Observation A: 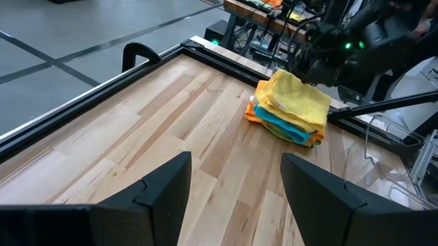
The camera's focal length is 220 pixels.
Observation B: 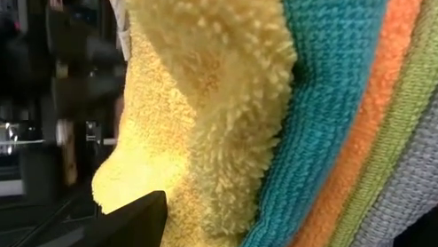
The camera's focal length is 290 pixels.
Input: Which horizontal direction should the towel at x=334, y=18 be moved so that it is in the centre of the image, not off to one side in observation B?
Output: left
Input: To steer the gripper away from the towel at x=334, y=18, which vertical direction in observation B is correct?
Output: down
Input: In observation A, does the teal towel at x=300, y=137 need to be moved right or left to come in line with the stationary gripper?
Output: left
